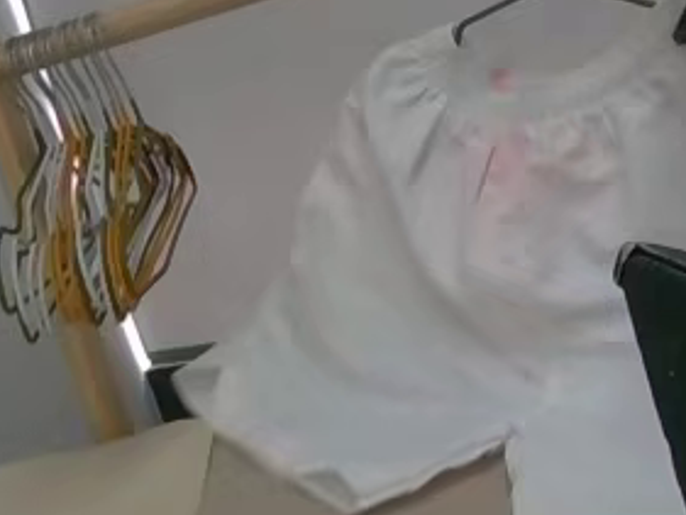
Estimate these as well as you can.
Q: Distance between the shorts at 504,228 and the spot at pixel 474,377 please
A. 9 cm
B. 6 cm
C. 15 cm
D. 4 cm
A: A. 9 cm
Q: dist the spot at pixel 333,435 to the spot at pixel 323,247?
A. 50 cm
B. 25 cm
C. 6 cm
D. 12 cm
A: D. 12 cm
Q: Depth reading at the shorts at 504,228?
A. 21 cm
B. 36 cm
C. 60 cm
D. 12 cm
A: C. 60 cm
Q: Which one is closer to the lens, the spot at pixel 18,115 or the spot at pixel 474,377, in this image?
A. the spot at pixel 474,377
B. the spot at pixel 18,115
A: A. the spot at pixel 474,377
Q: Give me the range from the camera to the spot at pixel 487,335.
A. 106 cm
B. 20 cm
C. 61 cm
D. 35 cm
A: C. 61 cm
Q: The spot at pixel 311,357 is less than 40 cm from camera, true?
A. Yes
B. No
A: B. No
Q: Estimate how far from the lens the spot at pixel 333,435 is.
A. 286 cm
B. 605 cm
C. 64 cm
D. 135 cm
A: C. 64 cm
Q: Of the two, the spot at pixel 323,247 and the spot at pixel 228,1, which is closest to the camera?
A. the spot at pixel 323,247
B. the spot at pixel 228,1
A: A. the spot at pixel 323,247
